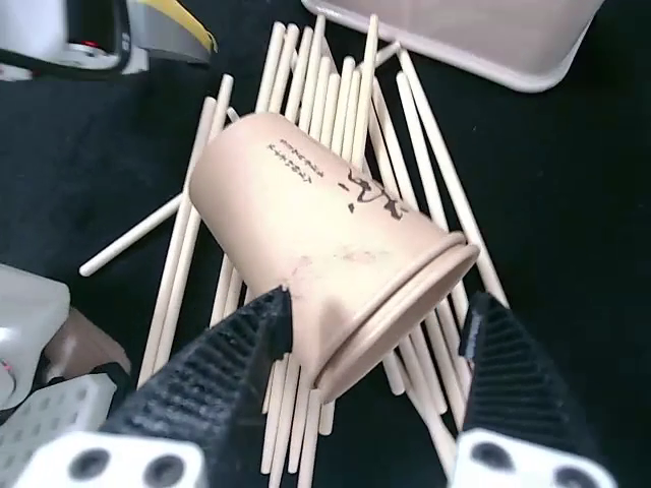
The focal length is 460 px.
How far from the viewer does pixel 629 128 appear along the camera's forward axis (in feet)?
0.670

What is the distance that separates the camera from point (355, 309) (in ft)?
0.446

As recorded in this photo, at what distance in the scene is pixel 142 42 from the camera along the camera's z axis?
171 millimetres

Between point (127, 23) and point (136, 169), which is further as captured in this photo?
point (136, 169)

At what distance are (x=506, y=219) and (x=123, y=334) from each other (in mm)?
185

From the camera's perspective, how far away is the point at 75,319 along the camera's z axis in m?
0.223

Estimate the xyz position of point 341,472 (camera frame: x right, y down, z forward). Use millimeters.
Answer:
(9, 98, 194)

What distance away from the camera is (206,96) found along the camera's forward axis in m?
0.241

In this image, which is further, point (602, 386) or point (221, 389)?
point (602, 386)

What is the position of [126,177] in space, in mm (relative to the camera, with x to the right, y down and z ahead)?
(-99, -31, 239)

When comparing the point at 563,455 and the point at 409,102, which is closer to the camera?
the point at 563,455

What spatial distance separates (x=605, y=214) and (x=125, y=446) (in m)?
0.201

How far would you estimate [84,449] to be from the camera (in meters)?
0.077

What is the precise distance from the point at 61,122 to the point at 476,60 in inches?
8.59

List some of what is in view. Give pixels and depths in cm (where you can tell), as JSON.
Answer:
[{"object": "chopsticks", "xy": [335, 90], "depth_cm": 22.4}, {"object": "paper cup", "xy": [315, 253]}]

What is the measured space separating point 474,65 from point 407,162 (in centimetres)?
5.7

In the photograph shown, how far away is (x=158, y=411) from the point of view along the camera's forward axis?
8.8 centimetres

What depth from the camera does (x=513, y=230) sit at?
20.3 cm
